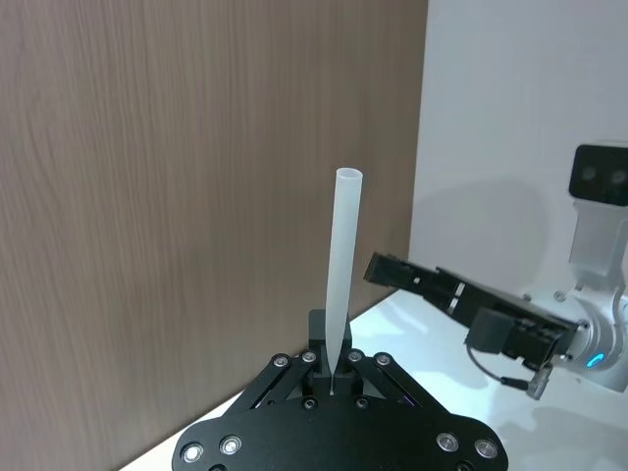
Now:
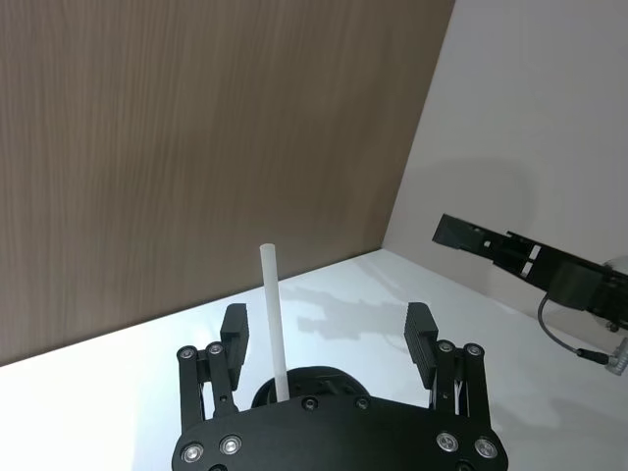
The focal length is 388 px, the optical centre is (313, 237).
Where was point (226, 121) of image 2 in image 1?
[220, 229]
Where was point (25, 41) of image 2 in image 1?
[28, 234]
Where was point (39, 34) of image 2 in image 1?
[39, 224]
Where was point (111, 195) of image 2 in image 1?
[128, 330]
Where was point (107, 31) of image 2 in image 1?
[96, 198]
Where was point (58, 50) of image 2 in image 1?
[57, 229]
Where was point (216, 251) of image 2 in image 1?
[237, 344]
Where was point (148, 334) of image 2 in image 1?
hidden
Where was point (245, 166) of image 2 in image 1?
[248, 260]
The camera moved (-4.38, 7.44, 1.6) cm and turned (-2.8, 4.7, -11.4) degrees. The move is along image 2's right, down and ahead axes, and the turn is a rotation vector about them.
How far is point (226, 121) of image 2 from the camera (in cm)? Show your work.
Match in image 1: (220, 229)
Lens distortion: small
Corrected for the turn = (220, 229) rotated by (2.8, -4.7, 11.4) degrees = (191, 188)
Disparity in y = 188 - 121 = 67 px
Pixels from centre = 188 - 237 = -49 px
Depth = (focal length * move down - pixels from centre * move ahead) / disparity = (388 * 7.44 - (-49) * 1.6) / 67 = (2886.72 - (-78.4)) / 67 = 2965.12 / 67 = 44.3 cm
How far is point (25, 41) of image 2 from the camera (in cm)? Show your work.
Match in image 1: (28, 234)
Lens distortion: small
Corrected for the turn = (28, 234) rotated by (2.8, -4.7, 11.4) degrees = (-17, 151)
Disparity in y = 151 - 41 = 110 px
Pixels from centre = 151 - 237 = -86 px
Depth = (focal length * move down - pixels from centre * move ahead) / disparity = (388 * 7.44 - (-86) * 1.6) / 110 = (2886.72 - (-137.6)) / 110 = 3024.32 / 110 = 27.5 cm
